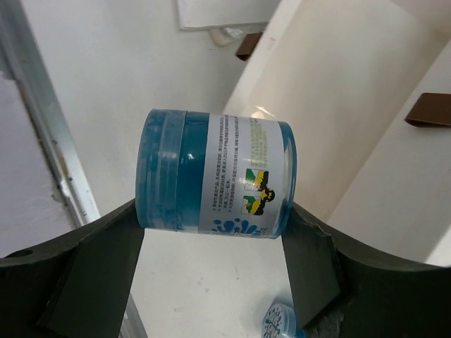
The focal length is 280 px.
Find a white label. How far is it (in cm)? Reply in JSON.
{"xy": [243, 170], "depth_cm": 11.9}
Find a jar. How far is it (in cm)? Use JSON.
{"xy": [216, 174], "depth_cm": 11.8}
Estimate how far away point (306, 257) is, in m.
0.10
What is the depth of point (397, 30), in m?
0.27
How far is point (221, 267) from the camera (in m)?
0.40
